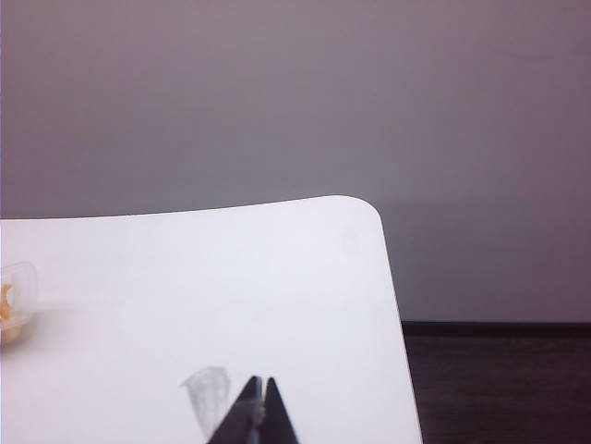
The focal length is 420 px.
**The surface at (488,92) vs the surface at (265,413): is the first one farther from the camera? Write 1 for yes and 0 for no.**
1

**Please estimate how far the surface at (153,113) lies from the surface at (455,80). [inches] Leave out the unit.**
21.0

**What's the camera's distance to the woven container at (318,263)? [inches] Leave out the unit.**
Not found.

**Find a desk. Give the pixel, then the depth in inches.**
(232,278), 15.8 in

